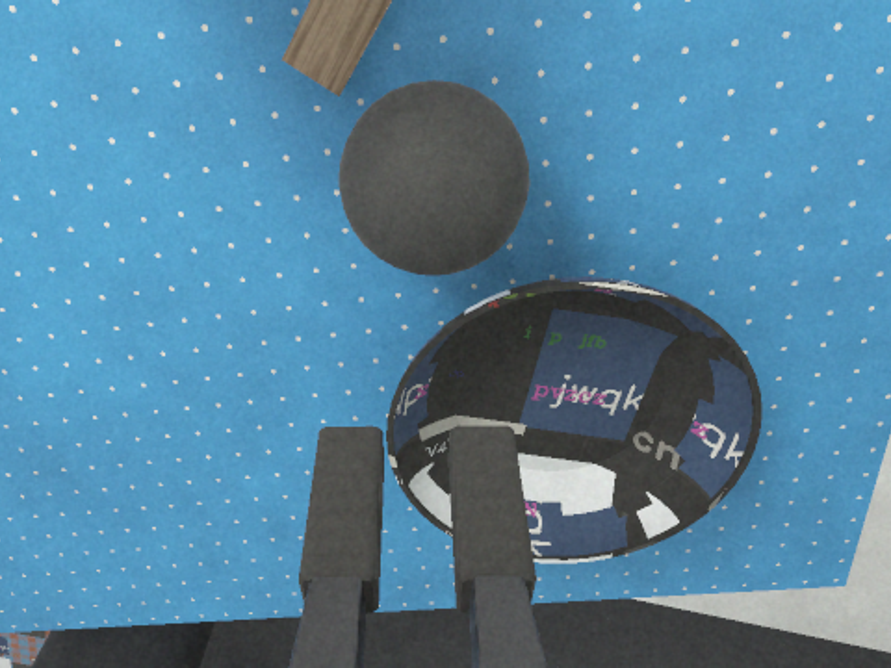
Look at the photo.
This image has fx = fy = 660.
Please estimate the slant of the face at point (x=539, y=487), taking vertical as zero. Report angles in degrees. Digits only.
50
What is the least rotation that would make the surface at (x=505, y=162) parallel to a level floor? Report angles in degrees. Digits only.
55
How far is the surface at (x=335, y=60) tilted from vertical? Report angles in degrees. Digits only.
90
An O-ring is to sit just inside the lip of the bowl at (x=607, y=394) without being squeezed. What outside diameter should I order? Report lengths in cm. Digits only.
9.8
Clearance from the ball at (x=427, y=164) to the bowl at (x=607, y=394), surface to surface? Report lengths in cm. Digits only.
1.1
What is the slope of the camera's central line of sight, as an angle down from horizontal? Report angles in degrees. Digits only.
57
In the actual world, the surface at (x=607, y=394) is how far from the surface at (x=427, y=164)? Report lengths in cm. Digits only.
10.5
